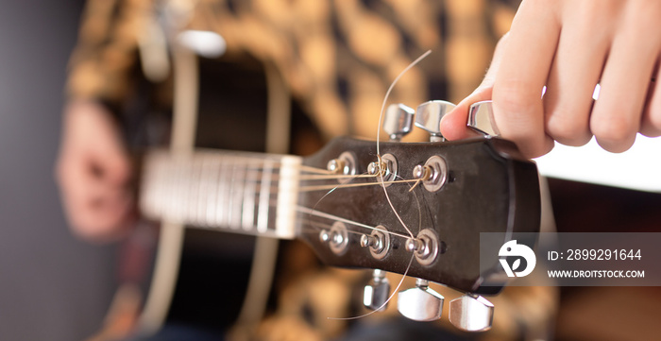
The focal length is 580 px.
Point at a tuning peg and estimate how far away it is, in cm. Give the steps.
Pixel: (471, 314)
Opposite edges: (449, 310), (493, 316)
Apparent size = sqrt((493 - 449)^2 + (316 - 310)^2) = 44 px
True size: about 2.1 cm
Depth = focal length * true size / apparent size = 580 * 2.1 / 44 = 27.7 cm
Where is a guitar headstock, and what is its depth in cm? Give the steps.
Pixel: (419, 211)
Opposite edges: (298, 211), (538, 203)
Apparent size = sqrt((538 - 298)^2 + (211 - 203)^2) = 240 px
True size: about 12.5 cm
Depth = focal length * true size / apparent size = 580 * 12.5 / 240 = 30.2 cm
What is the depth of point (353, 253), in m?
0.348
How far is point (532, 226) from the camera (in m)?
0.255
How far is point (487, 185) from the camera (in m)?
0.266
